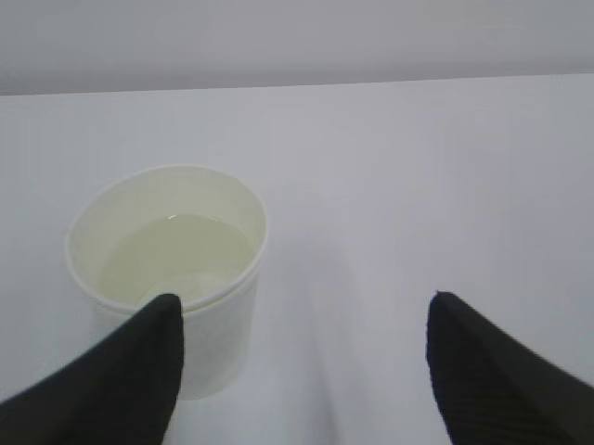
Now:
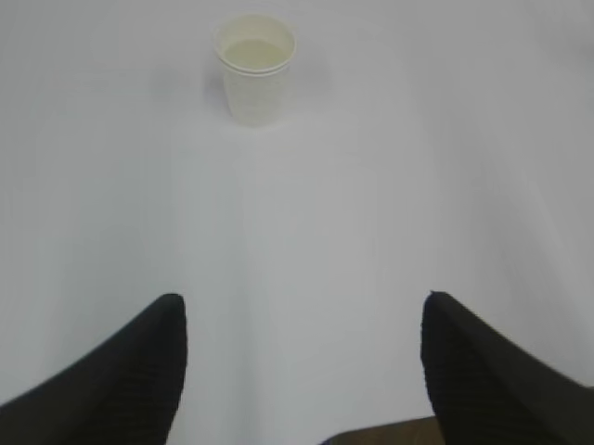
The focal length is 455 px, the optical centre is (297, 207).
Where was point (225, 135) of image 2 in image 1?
hidden
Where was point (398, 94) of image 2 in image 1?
[481, 302]
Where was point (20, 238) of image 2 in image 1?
out of view
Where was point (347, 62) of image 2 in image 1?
[374, 242]
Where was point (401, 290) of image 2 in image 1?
out of view
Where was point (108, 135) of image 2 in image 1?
out of view
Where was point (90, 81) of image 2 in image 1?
out of view
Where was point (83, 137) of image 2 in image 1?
out of view
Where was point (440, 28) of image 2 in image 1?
[520, 179]
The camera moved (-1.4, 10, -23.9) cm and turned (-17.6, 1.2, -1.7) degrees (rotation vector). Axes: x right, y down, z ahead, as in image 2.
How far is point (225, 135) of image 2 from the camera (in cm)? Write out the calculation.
Match in image 1: hidden, so can't triangulate
Estimated depth: about 45.8 cm
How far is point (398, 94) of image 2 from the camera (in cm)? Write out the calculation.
Match in image 1: (481, 302)
Lens distortion: small
Without the rotation = (481, 302) rotated by (17.6, -1.2, 1.7) degrees = (466, 166)
Parallax in y = 166 - 94 = 72 px
Pixels from centre = 166 - 207 = -41 px
Depth = (focal length * move down - pixels from centre * move ahead) / parallax = (455 * 10 - (-41) * (-23.9)) / 72 = (4550 - 979.9) / 72 = 3570.1 / 72 = 49.6 cm
